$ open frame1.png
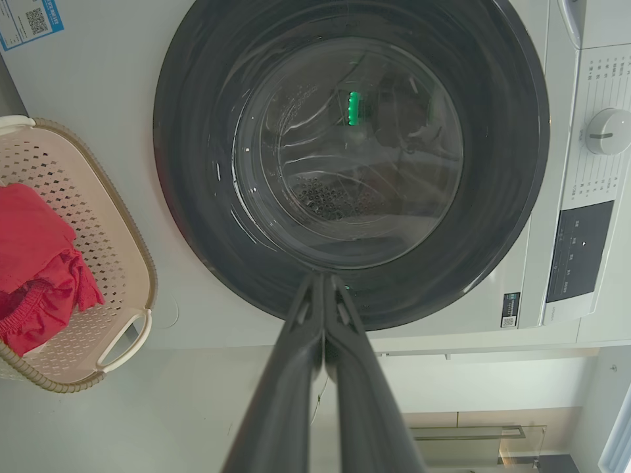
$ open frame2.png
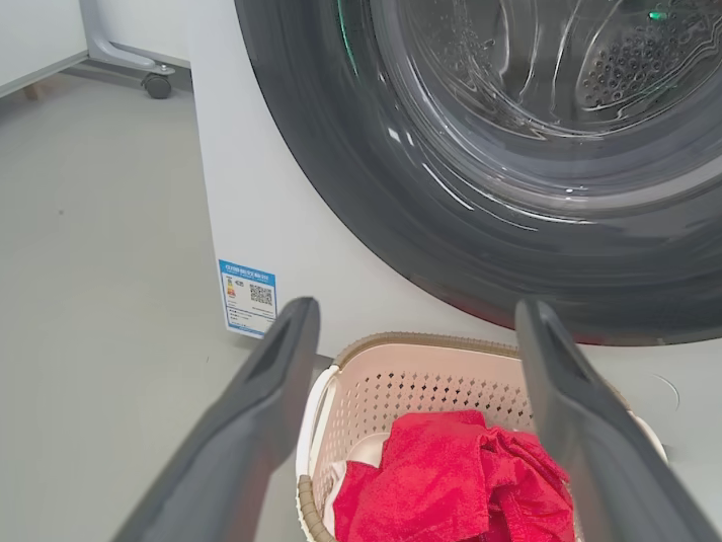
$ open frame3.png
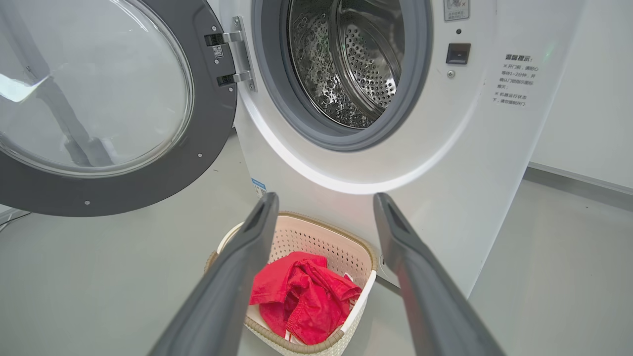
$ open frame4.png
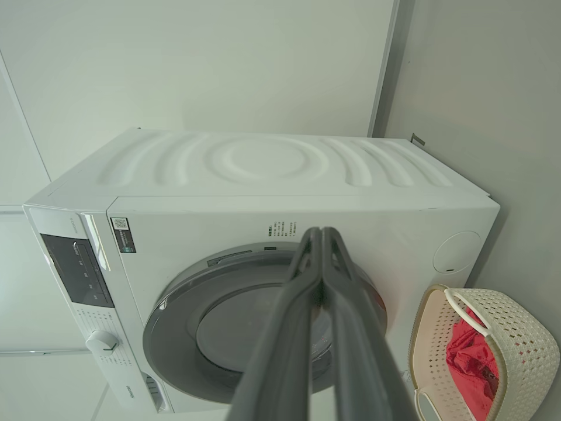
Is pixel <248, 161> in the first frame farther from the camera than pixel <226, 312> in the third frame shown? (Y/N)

Y

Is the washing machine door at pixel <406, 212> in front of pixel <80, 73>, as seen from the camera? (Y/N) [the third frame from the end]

Y

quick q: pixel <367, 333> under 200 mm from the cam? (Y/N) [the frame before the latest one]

N

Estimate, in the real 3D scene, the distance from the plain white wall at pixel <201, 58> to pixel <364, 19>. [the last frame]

Approximately 482 mm

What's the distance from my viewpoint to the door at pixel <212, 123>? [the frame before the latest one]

Approximately 470 mm

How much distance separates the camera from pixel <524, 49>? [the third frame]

Approximately 204 mm

